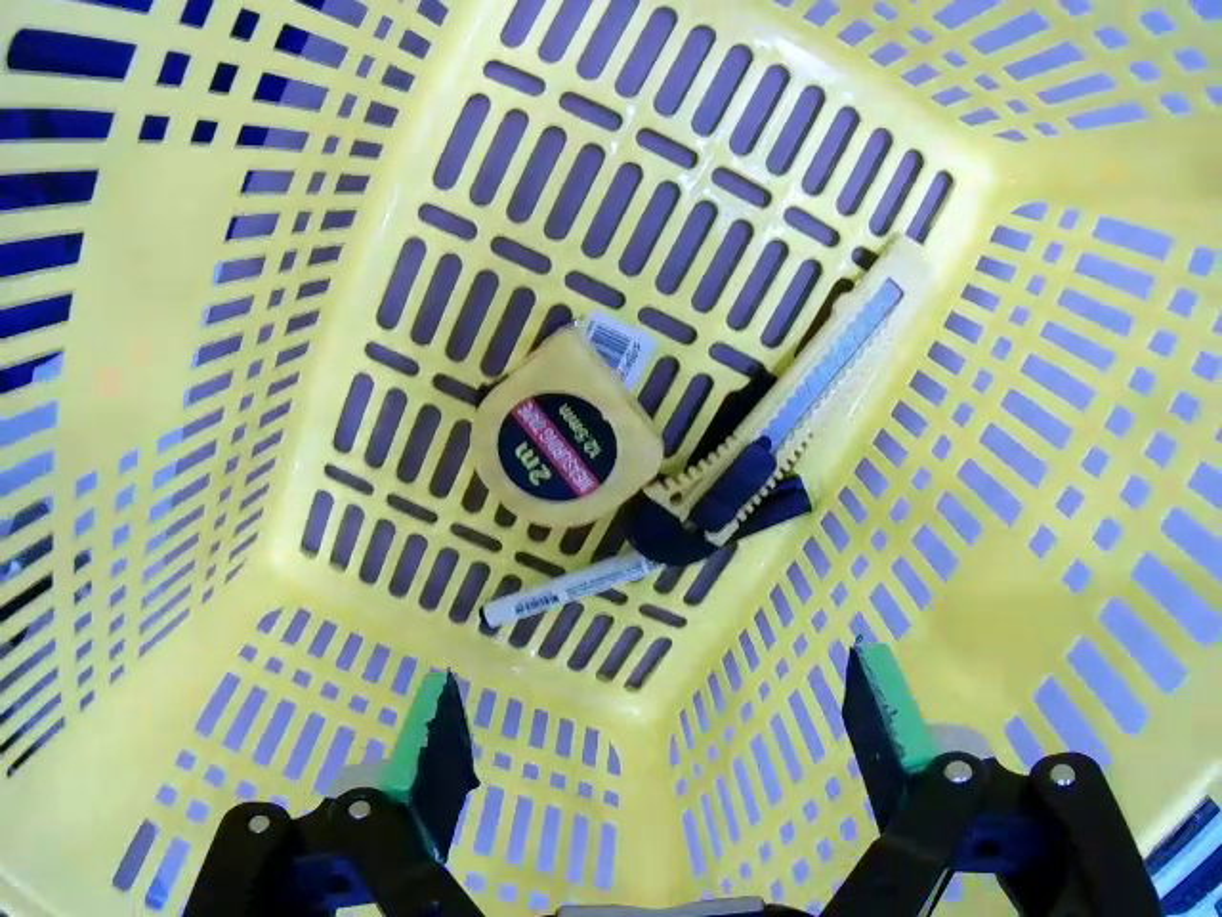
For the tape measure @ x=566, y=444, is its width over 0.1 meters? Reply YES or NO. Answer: NO
